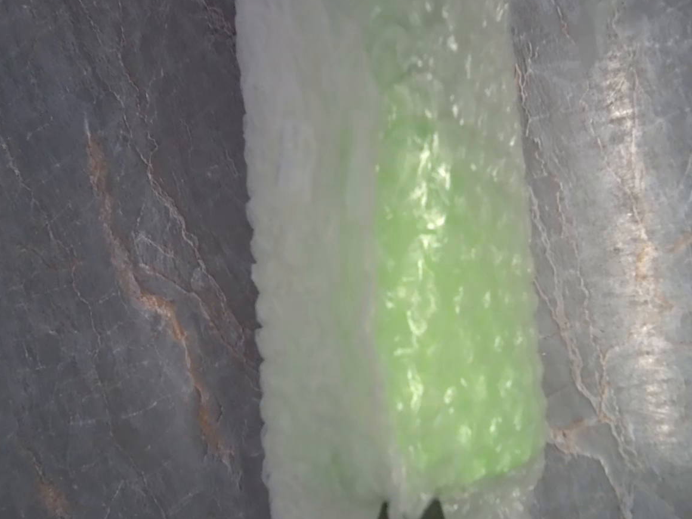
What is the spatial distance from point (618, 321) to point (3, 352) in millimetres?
307

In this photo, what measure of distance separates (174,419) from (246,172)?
0.12 m

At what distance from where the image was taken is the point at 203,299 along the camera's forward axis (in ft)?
0.67

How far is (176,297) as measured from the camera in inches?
8.28

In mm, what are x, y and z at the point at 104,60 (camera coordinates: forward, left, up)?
(234, 121, 94)

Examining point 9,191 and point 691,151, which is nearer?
point 691,151

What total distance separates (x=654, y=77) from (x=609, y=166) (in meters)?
0.04

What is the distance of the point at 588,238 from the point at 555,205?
0.02m

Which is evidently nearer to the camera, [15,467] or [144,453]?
[144,453]

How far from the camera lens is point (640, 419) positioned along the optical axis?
14.0cm

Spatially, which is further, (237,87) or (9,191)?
(9,191)

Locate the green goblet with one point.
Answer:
(449, 321)

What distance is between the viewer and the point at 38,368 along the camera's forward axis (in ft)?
0.77

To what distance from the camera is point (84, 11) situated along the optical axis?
9.45 inches

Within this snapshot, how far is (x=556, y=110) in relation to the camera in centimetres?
16.0

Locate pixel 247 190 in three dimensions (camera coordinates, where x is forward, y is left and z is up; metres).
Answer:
(0.202, 0.045, 0.030)

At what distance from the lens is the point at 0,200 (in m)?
0.25

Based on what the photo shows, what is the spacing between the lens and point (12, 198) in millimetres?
246
